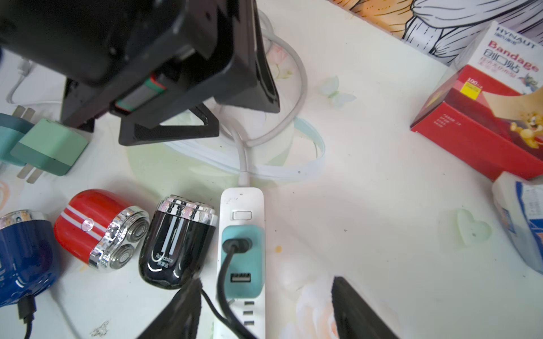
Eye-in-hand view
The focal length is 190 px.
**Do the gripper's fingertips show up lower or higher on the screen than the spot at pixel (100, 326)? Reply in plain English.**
In the picture, the gripper's fingertips appear higher than the spot at pixel (100, 326).

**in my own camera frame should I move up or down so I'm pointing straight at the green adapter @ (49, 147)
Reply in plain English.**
Camera frame says up.

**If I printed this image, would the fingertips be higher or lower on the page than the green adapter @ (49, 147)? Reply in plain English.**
The fingertips are lower in the image.

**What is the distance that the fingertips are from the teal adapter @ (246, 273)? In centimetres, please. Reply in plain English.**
About 2 centimeters.

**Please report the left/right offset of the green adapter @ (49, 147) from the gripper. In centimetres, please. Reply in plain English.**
Around 22 centimeters left.

